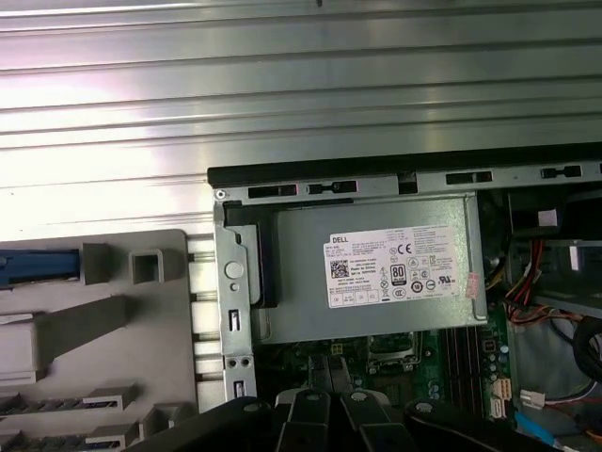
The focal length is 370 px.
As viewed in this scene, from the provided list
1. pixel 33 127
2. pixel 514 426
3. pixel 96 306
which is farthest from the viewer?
pixel 33 127

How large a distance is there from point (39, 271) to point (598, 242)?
0.41 meters

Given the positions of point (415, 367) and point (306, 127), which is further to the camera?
point (306, 127)

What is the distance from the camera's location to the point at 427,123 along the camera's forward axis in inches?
15.09

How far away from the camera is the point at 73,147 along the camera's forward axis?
373 mm

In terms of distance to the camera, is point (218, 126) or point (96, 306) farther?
point (218, 126)

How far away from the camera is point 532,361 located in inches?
14.55

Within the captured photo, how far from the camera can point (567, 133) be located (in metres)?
0.39

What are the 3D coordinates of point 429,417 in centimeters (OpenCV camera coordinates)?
(3.6, 5.2, 10.3)

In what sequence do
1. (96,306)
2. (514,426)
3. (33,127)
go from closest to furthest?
(96,306) → (514,426) → (33,127)

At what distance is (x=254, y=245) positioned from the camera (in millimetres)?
202

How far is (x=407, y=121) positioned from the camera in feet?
1.25

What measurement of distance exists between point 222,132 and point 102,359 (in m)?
0.25

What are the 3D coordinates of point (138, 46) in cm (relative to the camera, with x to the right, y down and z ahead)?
(-16.7, -18.9, 37.8)

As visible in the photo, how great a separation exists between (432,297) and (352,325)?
0.05 metres

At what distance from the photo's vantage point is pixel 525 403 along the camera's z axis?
360mm

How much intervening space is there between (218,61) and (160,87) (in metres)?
0.07

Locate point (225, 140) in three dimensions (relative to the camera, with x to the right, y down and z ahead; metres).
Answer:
(-0.077, -0.091, 0.377)

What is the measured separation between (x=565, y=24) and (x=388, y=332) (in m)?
0.40

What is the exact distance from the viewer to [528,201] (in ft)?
0.73

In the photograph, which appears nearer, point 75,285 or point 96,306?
point 96,306

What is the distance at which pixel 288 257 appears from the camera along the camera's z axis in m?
0.21

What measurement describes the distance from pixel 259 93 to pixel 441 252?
25.5cm
